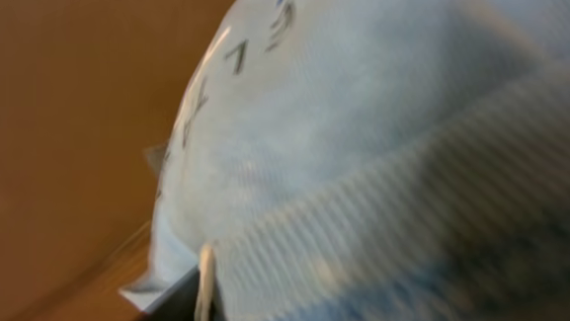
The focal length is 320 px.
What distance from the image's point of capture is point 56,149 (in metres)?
0.241

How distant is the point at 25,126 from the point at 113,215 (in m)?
0.143

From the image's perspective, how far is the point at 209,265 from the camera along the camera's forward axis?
7.1cm

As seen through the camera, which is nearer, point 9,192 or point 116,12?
point 116,12

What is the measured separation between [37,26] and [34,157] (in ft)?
0.367

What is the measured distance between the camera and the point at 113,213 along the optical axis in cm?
33.3

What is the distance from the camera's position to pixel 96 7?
0.175 meters

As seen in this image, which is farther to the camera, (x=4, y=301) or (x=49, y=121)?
(x=4, y=301)

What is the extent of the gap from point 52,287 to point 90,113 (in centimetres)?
30.3

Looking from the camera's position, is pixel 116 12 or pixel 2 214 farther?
pixel 2 214

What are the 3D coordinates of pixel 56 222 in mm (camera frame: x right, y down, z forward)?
(-221, 61, 310)

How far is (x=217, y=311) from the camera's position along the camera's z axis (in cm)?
6.6

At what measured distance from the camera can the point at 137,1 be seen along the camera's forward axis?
0.180 meters

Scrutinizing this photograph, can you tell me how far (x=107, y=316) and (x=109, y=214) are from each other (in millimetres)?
118

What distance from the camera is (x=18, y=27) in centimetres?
16.8

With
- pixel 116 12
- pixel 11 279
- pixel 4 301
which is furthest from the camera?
pixel 4 301

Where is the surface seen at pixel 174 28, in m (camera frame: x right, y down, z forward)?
(-0.069, -0.083, 0.200)

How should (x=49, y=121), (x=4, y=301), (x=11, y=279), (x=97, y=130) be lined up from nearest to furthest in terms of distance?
1. (x=49, y=121)
2. (x=97, y=130)
3. (x=11, y=279)
4. (x=4, y=301)

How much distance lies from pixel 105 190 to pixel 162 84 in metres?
0.134

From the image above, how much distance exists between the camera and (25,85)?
19.5cm

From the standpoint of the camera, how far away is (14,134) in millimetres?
218

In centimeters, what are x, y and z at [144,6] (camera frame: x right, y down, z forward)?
(-8.1, -8.9, 18.3)

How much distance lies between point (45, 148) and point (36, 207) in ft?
0.267
